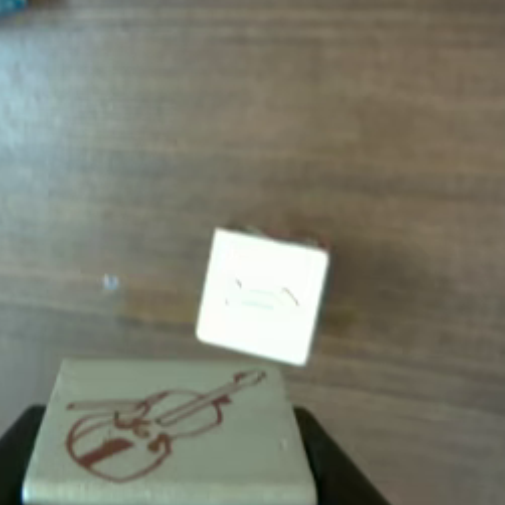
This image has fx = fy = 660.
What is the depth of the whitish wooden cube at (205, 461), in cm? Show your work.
Physical span ≈ 3.2 cm
Endpoints: (31, 461), (306, 461)
Span in the image = 306 - 31 = 275 px
Distance = focal length · physical span / span in the image = 660 · 3.2 / 275 = 7.7 cm
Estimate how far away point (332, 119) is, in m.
0.220
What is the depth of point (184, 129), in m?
0.232
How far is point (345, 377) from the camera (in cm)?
22.4
